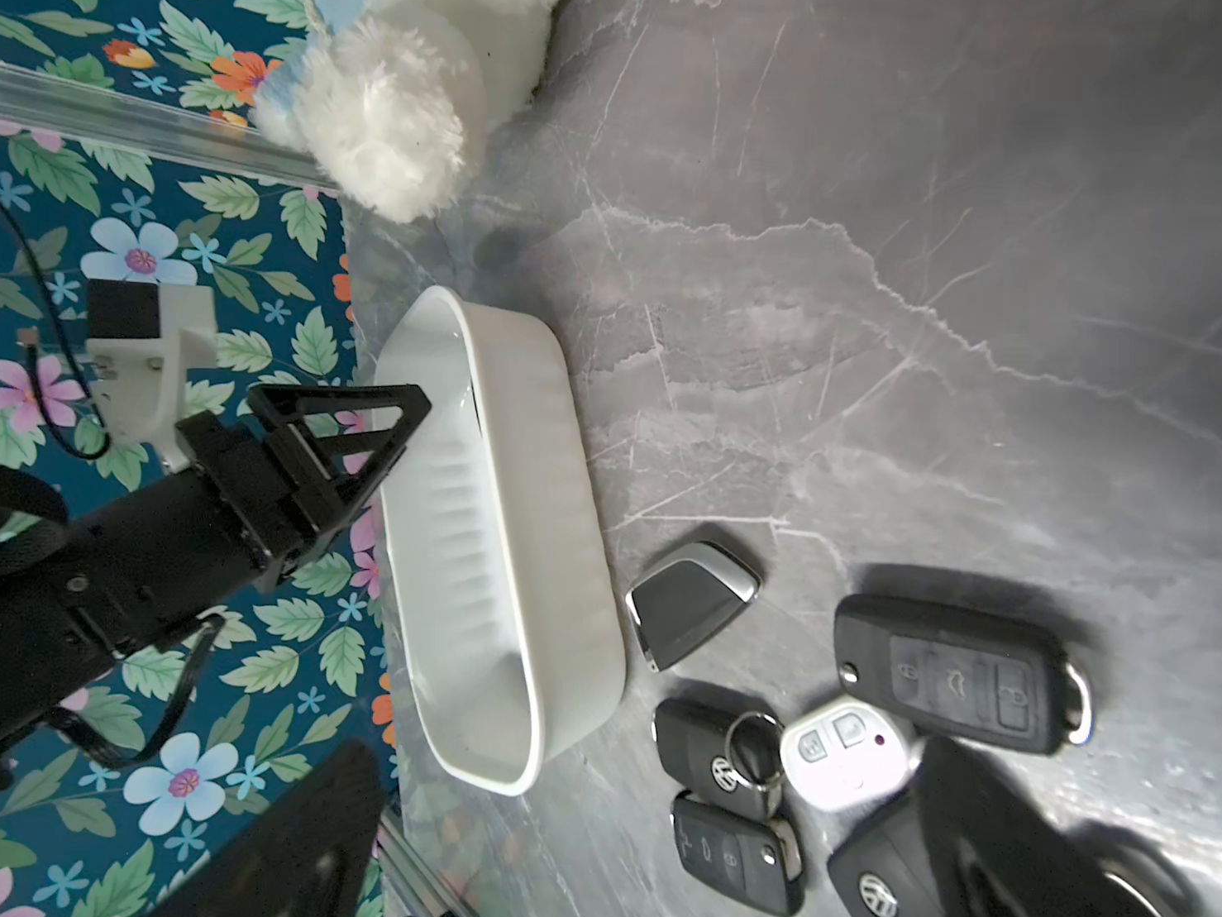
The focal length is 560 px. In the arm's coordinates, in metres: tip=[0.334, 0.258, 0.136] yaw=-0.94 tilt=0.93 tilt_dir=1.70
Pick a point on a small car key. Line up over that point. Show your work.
Small car key: pixel (978, 676)
Going straight down, the gripper lands at: (915, 618)
Error right in the picture ≈ 0.018 m
Error up in the picture ≈ -0.012 m
Picture right, in the arm's axes = (cos(yaw), sin(yaw)) = (cos(-0.94), sin(-0.94)) = (0.590, -0.808)
Picture up, in the arm's axes = (-sin(yaw), cos(yaw)) = (0.808, 0.590)
Move = error right × picture right + error up × picture up = 0.018 × (0.590, -0.808) + (-0.012) × (0.808, 0.590) = (0.001, -0.022) m
Goal = tip + move = (0.334, 0.258) + (0.001, -0.022) = (0.335, 0.236) m
Length of the move = √(0.001² + (-0.022)²) = 0.022 m
Lined up before moving (within 0.02 m)? 0.022 ≥ 0.02, so no
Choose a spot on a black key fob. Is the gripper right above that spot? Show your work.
Black key fob: pixel (741, 855)
Going straight down, the gripper lands at: (915, 618)
Error right in the picture ≈ -0.063 m
Error up in the picture ≈ -0.110 m
Picture right, in the arm's axes = (cos(yaw), sin(yaw)) = (cos(-0.94), sin(-0.94)) = (0.590, -0.808)
Picture up, in the arm's axes = (-sin(yaw), cos(yaw)) = (0.808, 0.590)
Move = error right × picture right + error up × picture up = -0.063 × (0.590, -0.808) + (-0.110) × (0.808, 0.590) = (-0.126, -0.014) m
Goal = tip + move = (0.334, 0.258) + (-0.126, -0.014) = (0.208, 0.244) m
Length of the move = √((-0.126)² + (-0.014)²) = 0.127 m
Lined up (within 0.02 m)? 0.127 ≥ 0.02, so no
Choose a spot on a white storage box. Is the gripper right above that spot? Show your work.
White storage box: pixel (542, 628)
Going straight down, the gripper lands at: (915, 618)
Error right in the picture ≈ -0.141 m
Error up in the picture ≈ -0.033 m
Picture right, in the arm's axes = (cos(yaw), sin(yaw)) = (cos(-0.94), sin(-0.94)) = (0.590, -0.808)
Picture up, in the arm's axes = (-sin(yaw), cos(yaw)) = (0.808, 0.590)
Move = error right × picture right + error up × picture up = -0.141 × (0.590, -0.808) + (-0.033) × (0.808, 0.590) = (-0.110, 0.094) m
Goal = tip + move = (0.334, 0.258) + (-0.110, 0.094) = (0.224, 0.352) m
Length of the move = √((-0.110)² + 0.094²) = 0.145 m
Lined up (within 0.02 m)? 0.145 ≥ 0.02, so no
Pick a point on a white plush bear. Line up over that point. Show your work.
White plush bear: pixel (421, 63)
Going straight down, the gripper lands at: (915, 618)
Error right in the picture ≈ -0.146 m
Error up in the picture ≈ 0.177 m
Picture right, in the arm's axes = (cos(yaw), sin(yaw)) = (cos(-0.94), sin(-0.94)) = (0.590, -0.808)
Picture up, in the arm's axes = (-sin(yaw), cos(yaw)) = (0.808, 0.590)
Move = error right × picture right + error up × picture up = -0.146 × (0.590, -0.808) + 0.177 × (0.808, 0.590) = (0.057, 0.222) m
Goal = tip + move = (0.334, 0.258) + (0.057, 0.222) = (0.391, 0.480) m
Length of the move = √(0.057² + 0.222²) = 0.229 m
Lined up before moving (within 0.02 m)? 0.229 ≥ 0.02, so no
